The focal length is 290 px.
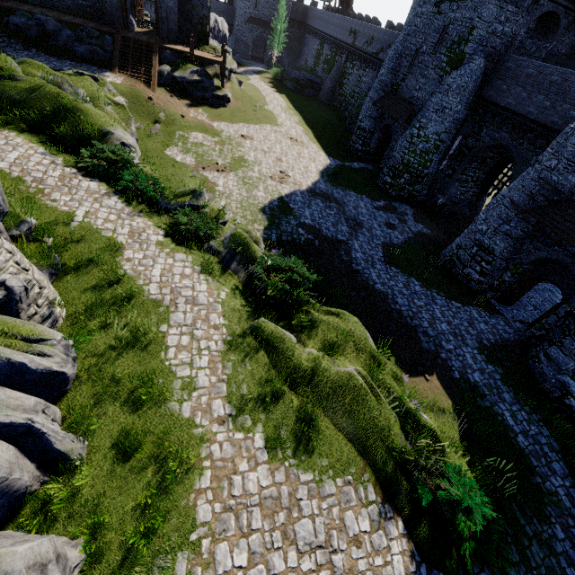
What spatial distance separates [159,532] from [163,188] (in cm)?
1227

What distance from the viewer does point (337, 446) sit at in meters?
7.24

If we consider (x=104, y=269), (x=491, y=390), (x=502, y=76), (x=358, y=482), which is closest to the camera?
(x=358, y=482)

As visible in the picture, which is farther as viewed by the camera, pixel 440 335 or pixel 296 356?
pixel 440 335

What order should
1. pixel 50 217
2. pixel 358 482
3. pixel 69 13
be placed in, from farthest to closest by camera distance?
1. pixel 69 13
2. pixel 50 217
3. pixel 358 482

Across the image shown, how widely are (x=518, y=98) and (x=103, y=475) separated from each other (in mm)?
28437

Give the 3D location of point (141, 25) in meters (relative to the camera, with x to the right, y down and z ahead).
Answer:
(-17.34, -31.11, 34.16)

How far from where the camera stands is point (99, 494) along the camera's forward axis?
5.50 metres

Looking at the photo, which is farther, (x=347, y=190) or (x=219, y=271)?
(x=347, y=190)

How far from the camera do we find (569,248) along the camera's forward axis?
14164 mm

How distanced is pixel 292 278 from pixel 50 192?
376 inches

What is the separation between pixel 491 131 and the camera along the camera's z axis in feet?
70.0

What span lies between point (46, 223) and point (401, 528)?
13524 mm

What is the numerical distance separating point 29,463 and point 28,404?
3.37 feet

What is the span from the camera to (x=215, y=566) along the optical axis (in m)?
5.32

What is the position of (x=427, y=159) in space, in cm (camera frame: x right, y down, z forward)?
(1152, -1056, 2370)

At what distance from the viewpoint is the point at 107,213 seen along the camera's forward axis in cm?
1095

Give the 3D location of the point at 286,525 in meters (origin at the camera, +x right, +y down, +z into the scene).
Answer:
(-0.03, 4.97, 6.01)

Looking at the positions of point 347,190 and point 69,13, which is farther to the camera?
point 69,13

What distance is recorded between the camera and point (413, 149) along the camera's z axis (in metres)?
23.7

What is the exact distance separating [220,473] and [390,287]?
12914mm

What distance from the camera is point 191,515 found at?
223 inches

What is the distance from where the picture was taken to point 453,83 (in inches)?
820
